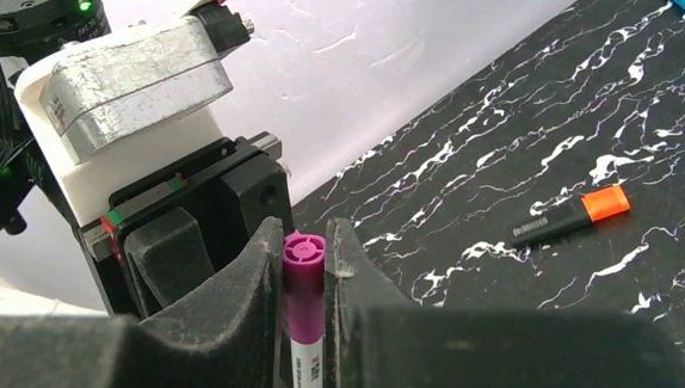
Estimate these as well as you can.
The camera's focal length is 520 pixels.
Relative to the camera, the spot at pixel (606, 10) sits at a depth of sixty-six centimetres.
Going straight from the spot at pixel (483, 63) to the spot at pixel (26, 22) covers sixty-three centimetres.
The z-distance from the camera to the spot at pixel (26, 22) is seventeen centimetres.
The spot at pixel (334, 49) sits sixty-six centimetres from the camera.
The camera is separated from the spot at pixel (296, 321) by fifteen centimetres.
